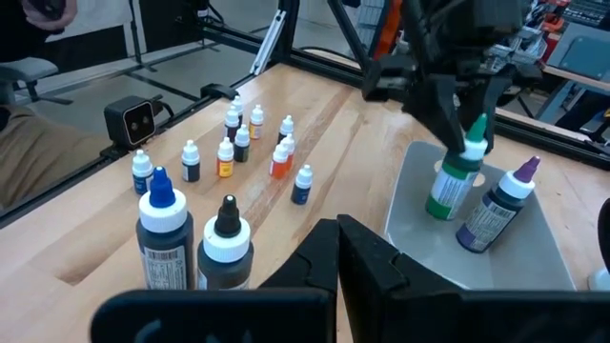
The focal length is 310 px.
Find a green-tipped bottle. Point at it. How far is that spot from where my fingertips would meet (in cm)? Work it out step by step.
Where the fingertips would meet: pixel (336, 226), depth ≈ 10.9 cm
Green-tipped bottle: pixel (460, 168), depth ≈ 29.1 cm
Forward = object depth - fingertip depth = 29.1 - 10.9 = 18.2 cm
Right of the fingertips ≈ 13.5 cm
Down from the fingertips ≈ -2.3 cm
Straight-line distance = √(forward² + right² + down²) = √(18.2² + 13.5² + (-2.3)²) = 22.8 cm
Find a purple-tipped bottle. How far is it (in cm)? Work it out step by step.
Position in the image: (502, 203)
Opposite edges: (465, 247), (538, 158)
Size in pixels = √((538 - 465)² + (247 - 158)²) = 115 px
Real size ≈ 11.8 cm
Distance from the camera = focal length × real size / size in pixels = 310 × 11.8 / 115 = 31.8 cm
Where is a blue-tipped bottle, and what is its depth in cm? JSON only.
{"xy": [164, 227], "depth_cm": 18.7}
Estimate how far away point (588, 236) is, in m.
0.415
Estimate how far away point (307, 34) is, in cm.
339.7
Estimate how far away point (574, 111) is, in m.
2.124
